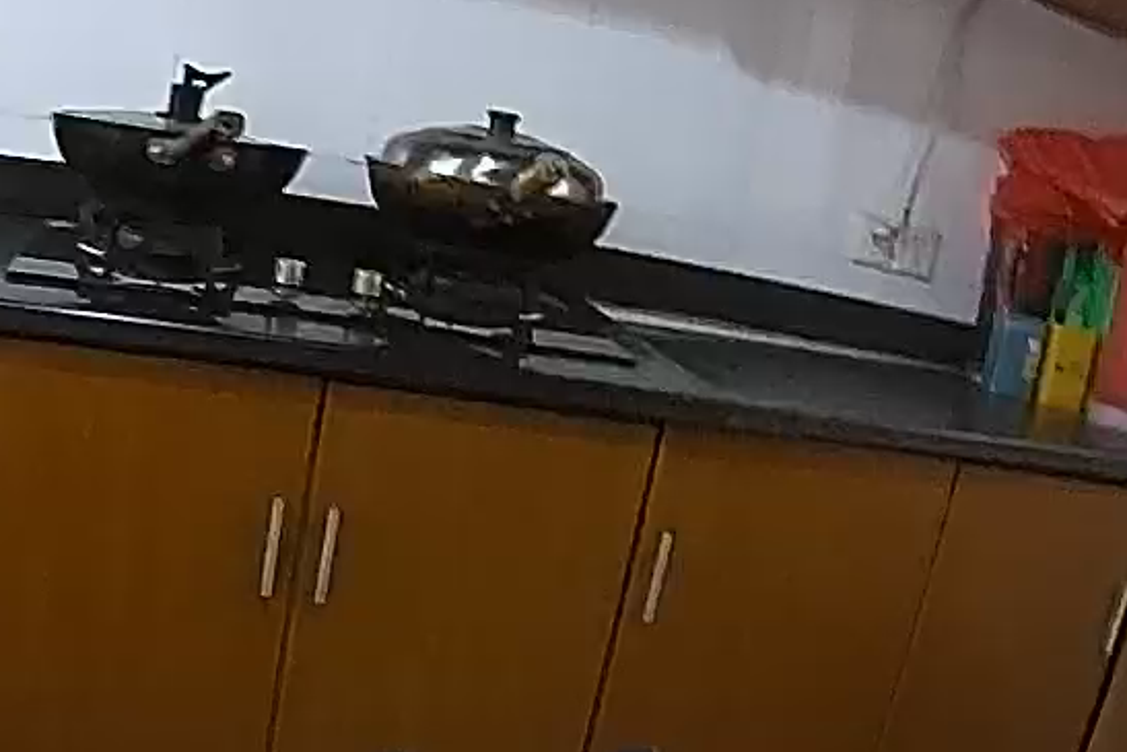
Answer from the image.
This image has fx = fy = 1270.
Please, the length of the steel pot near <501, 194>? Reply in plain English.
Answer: Tip to tip, the steel pot near <501, 194> measures about 28.0 centimeters.
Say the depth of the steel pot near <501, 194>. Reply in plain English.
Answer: The depth of the steel pot near <501, 194> is 146.6 centimeters.
